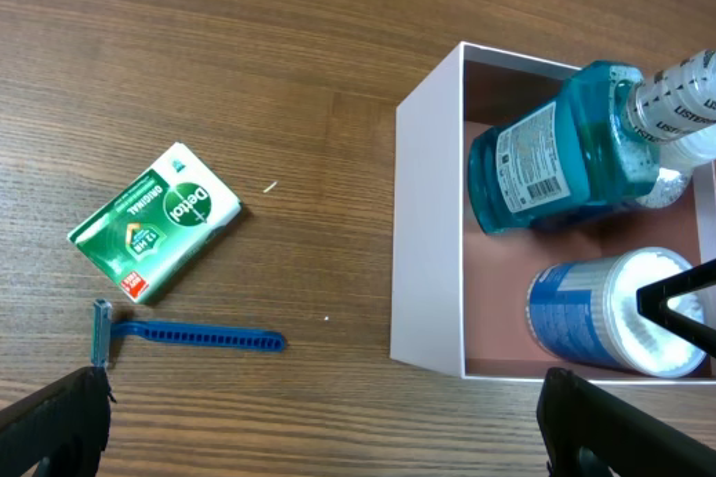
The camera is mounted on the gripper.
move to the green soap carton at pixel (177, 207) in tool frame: left by 8.8 centimetres; down by 3.2 centimetres; forward by 17.5 centimetres
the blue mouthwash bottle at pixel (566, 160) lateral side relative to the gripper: right
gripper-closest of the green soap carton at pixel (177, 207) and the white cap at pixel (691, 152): the green soap carton
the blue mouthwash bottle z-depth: 25.0 centimetres
